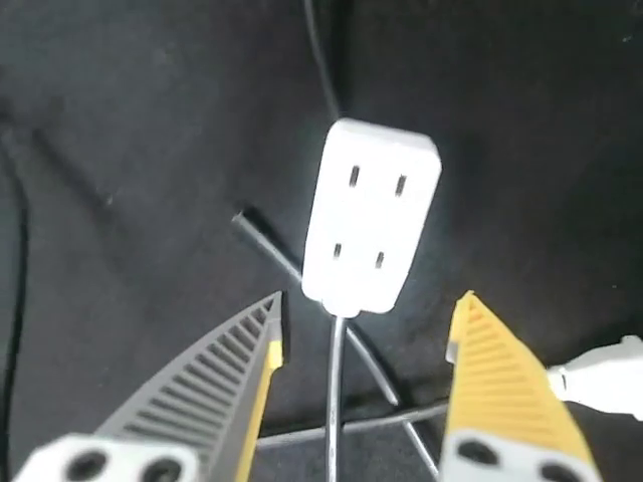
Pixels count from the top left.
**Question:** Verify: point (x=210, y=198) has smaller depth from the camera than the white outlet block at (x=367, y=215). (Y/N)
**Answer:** N

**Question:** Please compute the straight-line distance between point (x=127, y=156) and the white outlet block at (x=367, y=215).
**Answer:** 8.1 centimetres

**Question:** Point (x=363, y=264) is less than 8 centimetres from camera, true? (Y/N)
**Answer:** N

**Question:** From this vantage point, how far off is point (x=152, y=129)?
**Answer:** 14.3 centimetres

